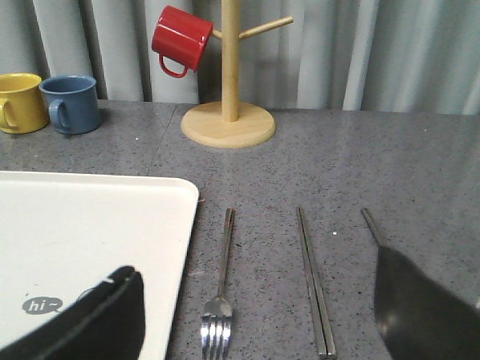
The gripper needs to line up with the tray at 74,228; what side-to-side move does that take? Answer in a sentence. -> The lateral offset of the tray at 74,228 from the gripper fingertips is 19.2 centimetres left.
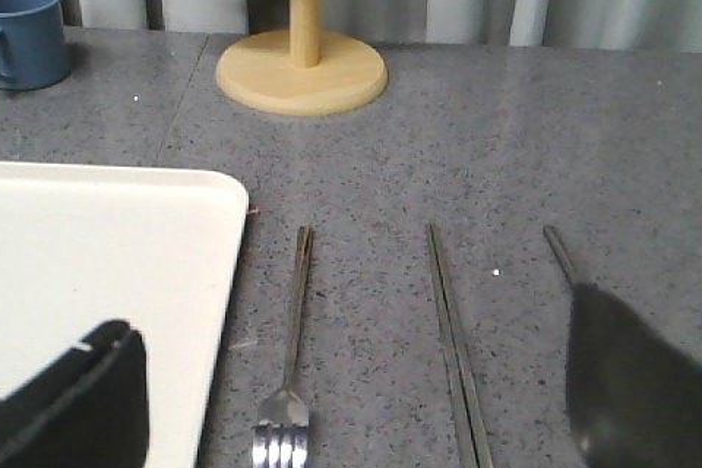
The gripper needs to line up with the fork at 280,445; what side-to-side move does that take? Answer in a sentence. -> The lateral offset of the fork at 280,445 from the gripper fingertips is 3.5 centimetres left.
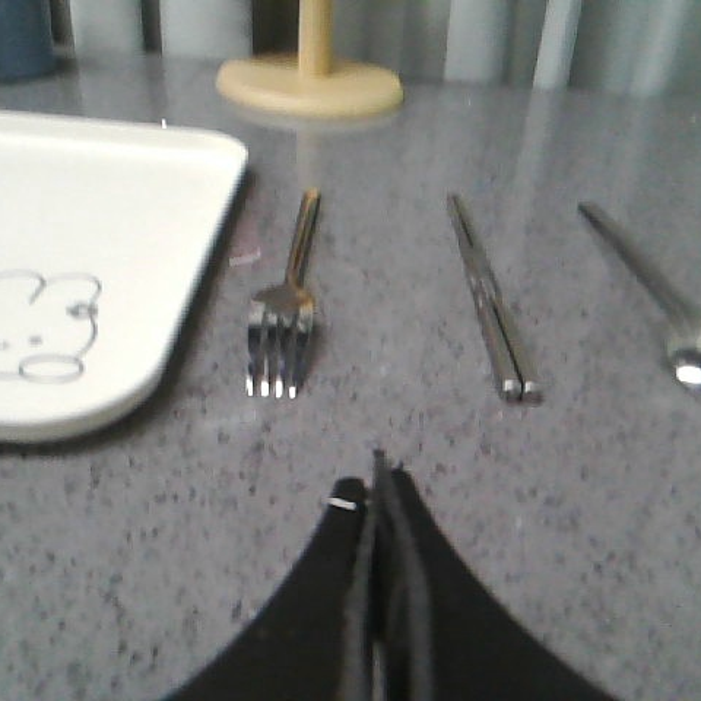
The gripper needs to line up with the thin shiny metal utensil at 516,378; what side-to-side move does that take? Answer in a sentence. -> The lateral offset of the thin shiny metal utensil at 516,378 from the gripper fingertips is 5.1 centimetres right.
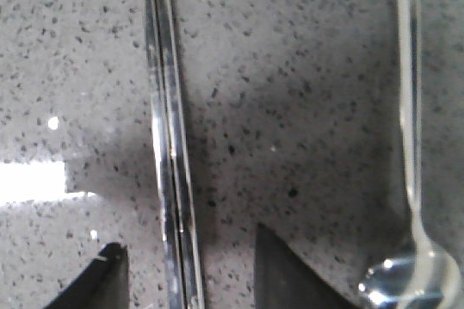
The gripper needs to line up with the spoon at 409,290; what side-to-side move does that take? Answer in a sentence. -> The lateral offset of the spoon at 409,290 from the gripper fingertips is 7.8 centimetres right.
